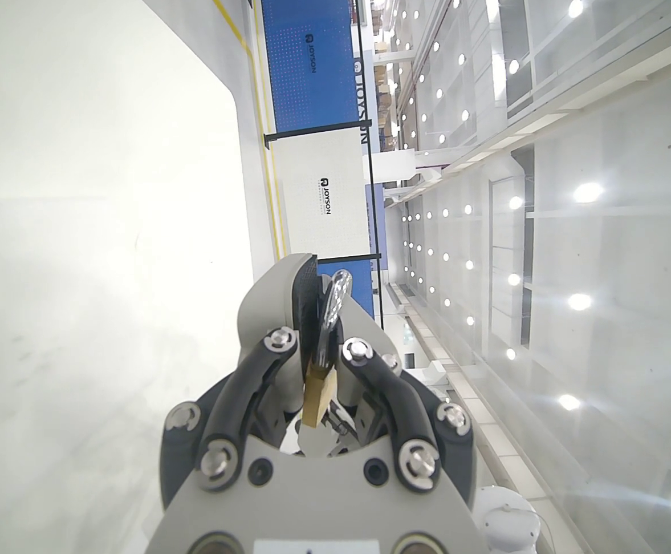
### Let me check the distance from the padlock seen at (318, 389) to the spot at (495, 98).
Roughly 6.05 meters in a straight line.

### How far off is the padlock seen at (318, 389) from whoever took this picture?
The camera is 0.11 meters from the padlock seen at (318, 389).

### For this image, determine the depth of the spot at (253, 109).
Its depth is about 2.52 meters.

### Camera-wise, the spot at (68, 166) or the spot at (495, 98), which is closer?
The nearer one is the spot at (68, 166).

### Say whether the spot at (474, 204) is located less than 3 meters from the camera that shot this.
no

